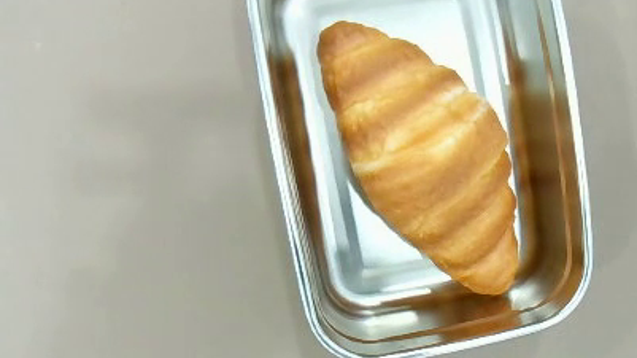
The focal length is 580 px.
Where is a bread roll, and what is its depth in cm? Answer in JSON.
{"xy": [424, 142], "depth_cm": 25.0}
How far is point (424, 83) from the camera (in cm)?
25.0
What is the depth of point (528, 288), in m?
0.287
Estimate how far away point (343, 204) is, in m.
0.287
